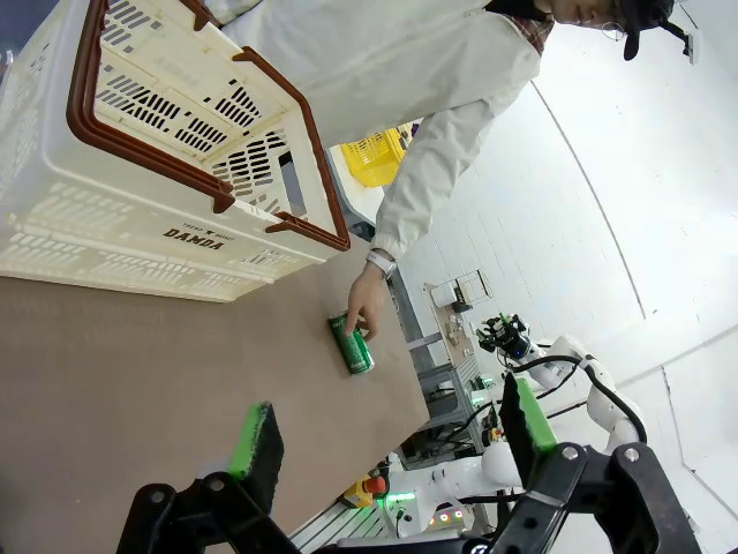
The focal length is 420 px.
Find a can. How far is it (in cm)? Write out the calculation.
Location: (352, 344)
Opposite edges: (339, 315), (364, 373)
Apparent span = √((364 − 339)² + (373 − 315)²) = 63 px
True span ≈ 12.9 cm
Distance from the camera = focal length × true span / apparent span = 420 × 12.9 / 63 = 86.0 cm
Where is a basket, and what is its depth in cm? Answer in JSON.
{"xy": [138, 219], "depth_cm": 29.3}
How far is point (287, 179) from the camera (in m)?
0.58
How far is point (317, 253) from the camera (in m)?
0.50
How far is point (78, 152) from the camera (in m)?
0.20
